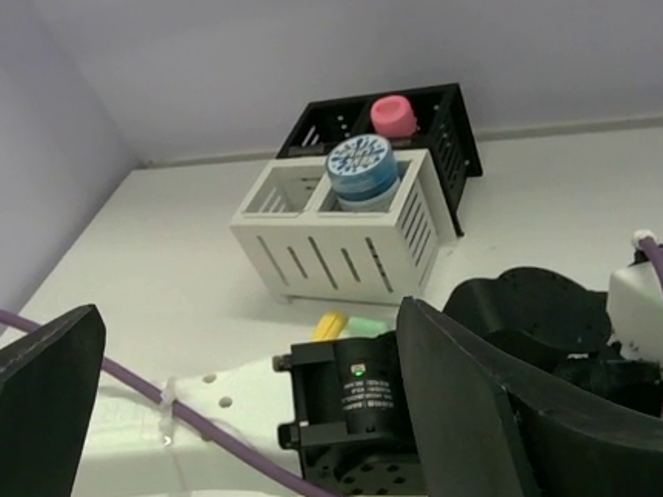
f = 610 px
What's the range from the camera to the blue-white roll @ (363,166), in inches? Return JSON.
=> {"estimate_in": 21.6}
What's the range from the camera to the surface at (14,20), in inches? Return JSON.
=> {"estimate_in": 35.5}
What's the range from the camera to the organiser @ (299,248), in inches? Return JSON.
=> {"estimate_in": 24.0}
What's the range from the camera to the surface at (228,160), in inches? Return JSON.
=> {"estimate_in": 40.1}
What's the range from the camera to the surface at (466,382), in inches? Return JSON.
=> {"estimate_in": 4.0}
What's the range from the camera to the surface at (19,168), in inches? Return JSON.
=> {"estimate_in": 36.2}
